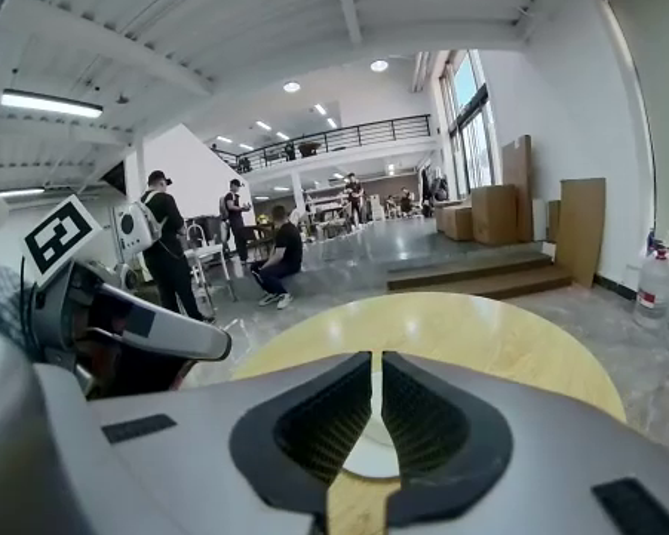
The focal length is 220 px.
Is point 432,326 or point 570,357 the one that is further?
point 432,326

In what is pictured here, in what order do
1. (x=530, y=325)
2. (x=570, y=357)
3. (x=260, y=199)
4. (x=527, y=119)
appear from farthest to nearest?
(x=260, y=199) > (x=527, y=119) > (x=530, y=325) > (x=570, y=357)

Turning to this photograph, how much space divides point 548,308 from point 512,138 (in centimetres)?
234.8

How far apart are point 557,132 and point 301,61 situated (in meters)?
2.834

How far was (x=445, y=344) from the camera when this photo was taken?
13.63 inches

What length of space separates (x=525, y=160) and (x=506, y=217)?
2.277 feet

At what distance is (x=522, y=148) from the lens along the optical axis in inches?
68.75

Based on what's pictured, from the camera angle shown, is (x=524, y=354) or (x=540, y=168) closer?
(x=524, y=354)

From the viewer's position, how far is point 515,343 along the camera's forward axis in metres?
0.289

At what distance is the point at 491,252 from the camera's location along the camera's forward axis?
2.053 meters

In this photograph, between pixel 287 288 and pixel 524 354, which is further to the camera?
pixel 287 288

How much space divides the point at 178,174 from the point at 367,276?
3.767 metres

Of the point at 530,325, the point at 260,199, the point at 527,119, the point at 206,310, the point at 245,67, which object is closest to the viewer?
the point at 530,325

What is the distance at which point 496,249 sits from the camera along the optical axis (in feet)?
6.691

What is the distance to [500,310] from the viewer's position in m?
0.381

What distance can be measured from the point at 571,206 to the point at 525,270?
2.658 ft

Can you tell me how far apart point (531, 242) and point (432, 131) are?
347.4 centimetres

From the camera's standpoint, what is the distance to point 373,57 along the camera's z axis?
5.899 ft

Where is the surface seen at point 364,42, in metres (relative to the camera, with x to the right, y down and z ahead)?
(0.202, -2.338, 1.677)

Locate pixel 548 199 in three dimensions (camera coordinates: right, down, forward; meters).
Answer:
(2.341, -0.729, 1.731)

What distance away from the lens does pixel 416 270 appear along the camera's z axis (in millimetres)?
2300

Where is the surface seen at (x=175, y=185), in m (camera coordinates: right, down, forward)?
(-2.842, -1.350, 3.513)

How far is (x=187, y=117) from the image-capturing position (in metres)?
2.486
